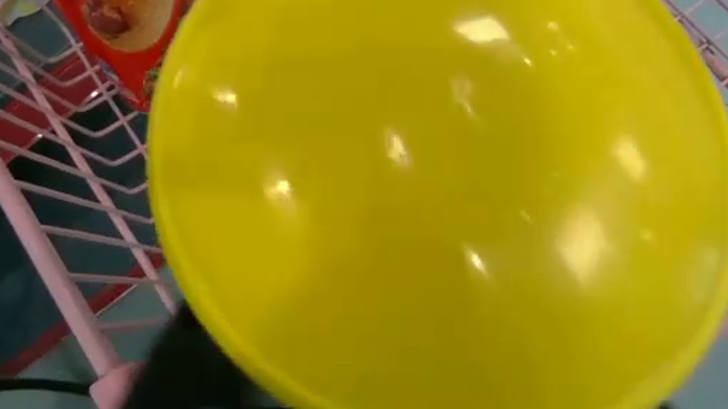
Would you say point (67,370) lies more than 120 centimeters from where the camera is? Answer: Nope
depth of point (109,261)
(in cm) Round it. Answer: Around 76 centimeters
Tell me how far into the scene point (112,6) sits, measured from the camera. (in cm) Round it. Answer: Around 17 centimeters
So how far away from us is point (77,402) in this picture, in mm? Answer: Around 779 millimeters
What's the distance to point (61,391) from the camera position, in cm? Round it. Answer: Around 78 centimeters
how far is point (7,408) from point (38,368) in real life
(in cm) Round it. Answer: Around 9 centimeters
